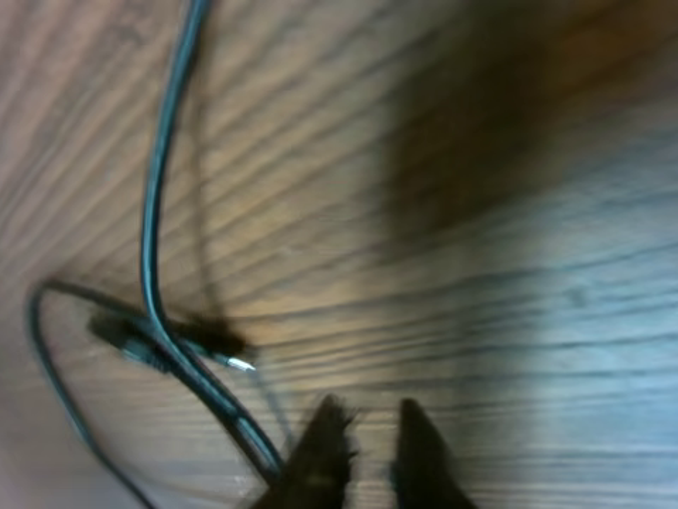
In this image, the depth of the spot at pixel 588,255 is roughly 9.9 centimeters.
The camera is separated from the spot at pixel 497,453 by 14.2 centimeters.
The distance from the camera to the spot at pixel 421,451 is 7.0 centimeters.
The z-distance from the camera to the spot at pixel 67,371 is 23.9 centimeters.
A string stretched from the spot at pixel 67,371 to the spot at pixel 421,451 would measure 22.6 centimeters.
